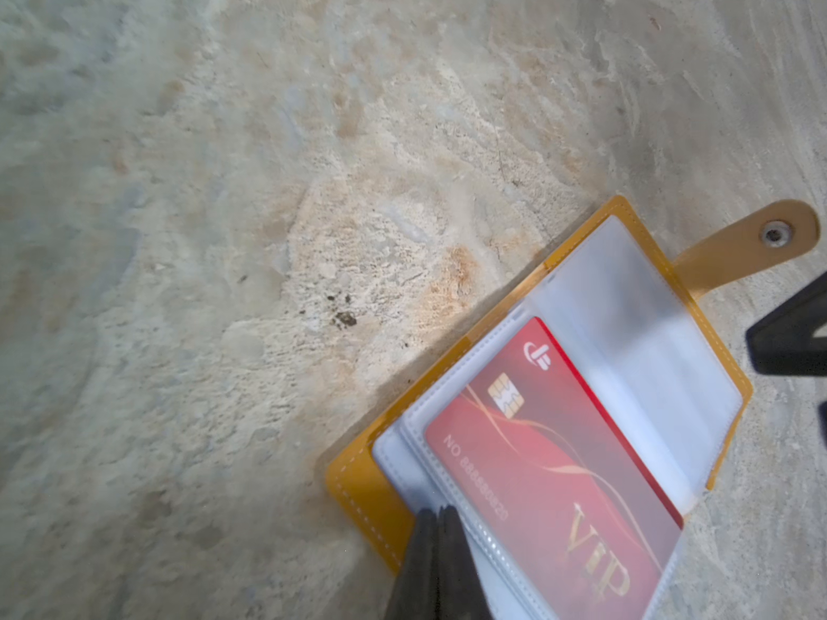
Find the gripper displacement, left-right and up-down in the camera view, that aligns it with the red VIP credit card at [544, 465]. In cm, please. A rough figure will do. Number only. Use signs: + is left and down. -3, 0
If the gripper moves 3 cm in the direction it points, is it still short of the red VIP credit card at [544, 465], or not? Nope
